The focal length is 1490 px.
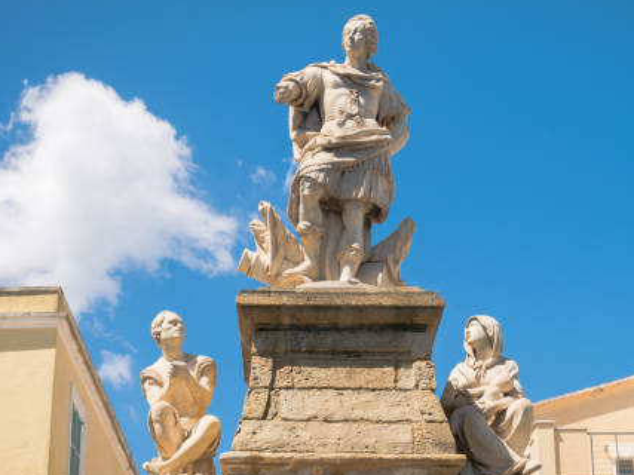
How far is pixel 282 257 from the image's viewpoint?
1207 centimetres

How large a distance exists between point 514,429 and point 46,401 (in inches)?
468

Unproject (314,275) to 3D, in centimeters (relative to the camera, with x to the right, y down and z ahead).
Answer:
(-2, 30, 1198)

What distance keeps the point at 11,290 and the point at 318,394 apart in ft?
39.6

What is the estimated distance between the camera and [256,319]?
1137 centimetres

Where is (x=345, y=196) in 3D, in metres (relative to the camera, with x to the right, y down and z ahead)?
(0.23, -0.33, 12.04)

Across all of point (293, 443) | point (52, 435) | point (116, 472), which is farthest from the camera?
point (116, 472)

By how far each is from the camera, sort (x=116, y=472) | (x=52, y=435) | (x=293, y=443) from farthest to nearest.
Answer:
(x=116, y=472) > (x=52, y=435) > (x=293, y=443)

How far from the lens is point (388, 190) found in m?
12.2

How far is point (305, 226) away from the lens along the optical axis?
12.0 meters

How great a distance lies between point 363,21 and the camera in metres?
12.6

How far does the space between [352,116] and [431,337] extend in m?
2.06

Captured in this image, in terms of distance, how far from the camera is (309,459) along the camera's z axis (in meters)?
10.7

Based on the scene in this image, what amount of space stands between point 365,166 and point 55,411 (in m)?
11.2

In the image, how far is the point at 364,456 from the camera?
10735 mm

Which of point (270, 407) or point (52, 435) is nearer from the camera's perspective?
point (270, 407)

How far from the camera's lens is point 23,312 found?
22123 millimetres

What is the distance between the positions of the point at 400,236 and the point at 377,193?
1.35 feet

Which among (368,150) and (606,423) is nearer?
(368,150)

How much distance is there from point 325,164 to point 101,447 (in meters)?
15.4

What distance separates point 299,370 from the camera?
11250mm

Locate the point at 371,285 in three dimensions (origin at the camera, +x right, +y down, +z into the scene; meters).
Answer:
(0.44, 0.38, 11.84)
